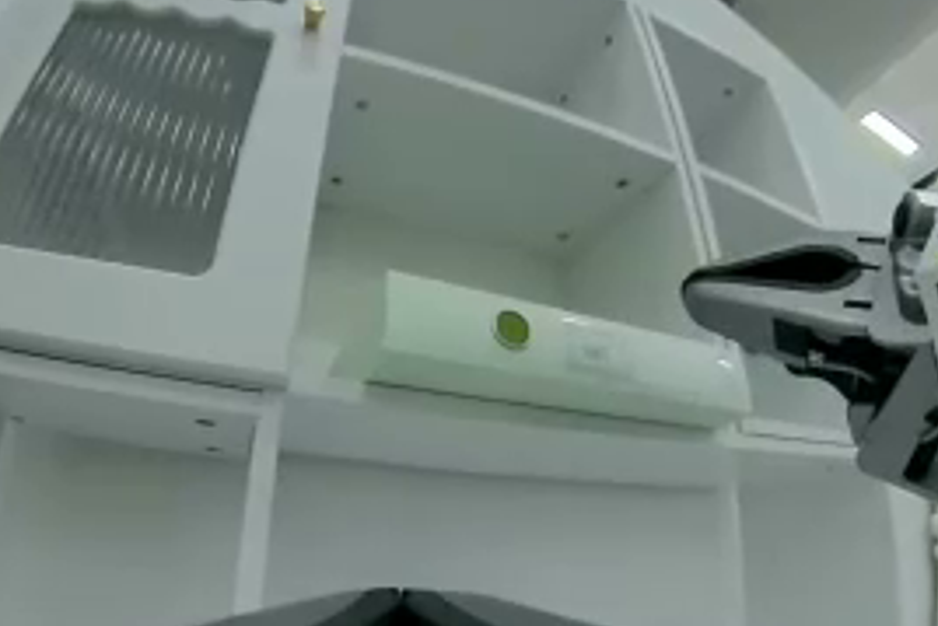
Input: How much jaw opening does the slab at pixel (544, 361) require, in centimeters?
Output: Around 7.1 centimeters
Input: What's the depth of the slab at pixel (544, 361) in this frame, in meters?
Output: Around 0.343 meters
